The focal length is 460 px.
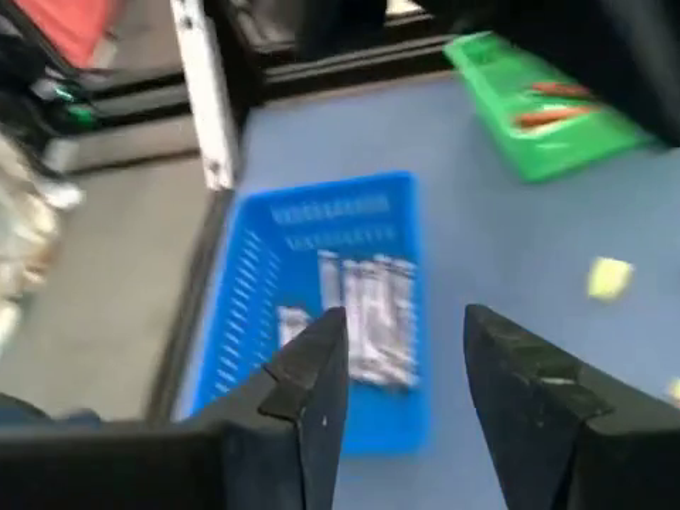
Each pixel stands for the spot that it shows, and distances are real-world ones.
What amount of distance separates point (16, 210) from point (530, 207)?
195.3 centimetres

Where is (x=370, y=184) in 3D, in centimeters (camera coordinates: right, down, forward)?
(1.8, -4.2, 27.4)

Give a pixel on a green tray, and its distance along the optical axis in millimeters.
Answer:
(540, 102), 332 millimeters

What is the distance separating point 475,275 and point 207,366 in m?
0.160

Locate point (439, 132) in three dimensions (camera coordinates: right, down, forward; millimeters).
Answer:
(78, -95, 355)

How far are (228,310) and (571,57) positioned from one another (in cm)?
20.1

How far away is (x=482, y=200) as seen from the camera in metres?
0.306

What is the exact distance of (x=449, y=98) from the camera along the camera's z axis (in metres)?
0.373

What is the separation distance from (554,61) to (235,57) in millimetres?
344

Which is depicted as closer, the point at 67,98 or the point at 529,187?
the point at 529,187

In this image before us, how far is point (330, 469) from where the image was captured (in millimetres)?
83

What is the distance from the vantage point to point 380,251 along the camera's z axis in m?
0.303

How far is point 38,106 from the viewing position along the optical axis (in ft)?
1.578

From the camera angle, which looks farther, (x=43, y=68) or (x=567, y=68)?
(x=43, y=68)

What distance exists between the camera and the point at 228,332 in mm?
253

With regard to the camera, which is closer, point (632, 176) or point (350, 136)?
point (632, 176)

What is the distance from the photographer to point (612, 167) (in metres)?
0.290

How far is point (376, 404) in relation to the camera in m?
0.249
